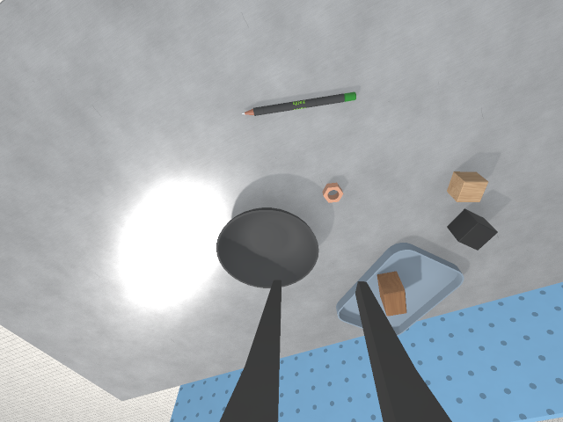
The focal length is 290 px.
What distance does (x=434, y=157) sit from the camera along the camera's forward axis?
41.5cm

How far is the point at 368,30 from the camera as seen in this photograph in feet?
1.093

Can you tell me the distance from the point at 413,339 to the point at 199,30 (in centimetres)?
84.9

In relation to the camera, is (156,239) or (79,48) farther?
(156,239)

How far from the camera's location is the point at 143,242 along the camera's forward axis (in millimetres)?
505

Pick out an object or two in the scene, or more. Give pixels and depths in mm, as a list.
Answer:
- block (471, 229): 434 mm
- bowl (267, 247): 503 mm
- nut (332, 197): 445 mm
- cube (467, 186): 403 mm
- tray (418, 281): 545 mm
- pen (302, 104): 368 mm

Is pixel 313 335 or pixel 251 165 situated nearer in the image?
pixel 251 165

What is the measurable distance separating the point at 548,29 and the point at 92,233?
2.241 ft

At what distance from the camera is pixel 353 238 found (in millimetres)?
495

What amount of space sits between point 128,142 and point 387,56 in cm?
35.3

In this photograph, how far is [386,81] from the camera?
362 mm

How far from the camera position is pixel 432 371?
71.8cm

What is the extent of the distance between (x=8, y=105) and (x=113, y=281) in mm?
326

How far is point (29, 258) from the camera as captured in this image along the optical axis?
0.528 m

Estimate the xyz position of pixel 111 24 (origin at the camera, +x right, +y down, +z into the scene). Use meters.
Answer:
(-0.192, -0.211, 0.333)

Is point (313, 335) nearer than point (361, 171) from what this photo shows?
No

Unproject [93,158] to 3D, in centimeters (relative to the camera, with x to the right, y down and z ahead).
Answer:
(-26.9, -7.5, 42.2)

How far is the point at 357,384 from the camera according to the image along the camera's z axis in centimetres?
77.2
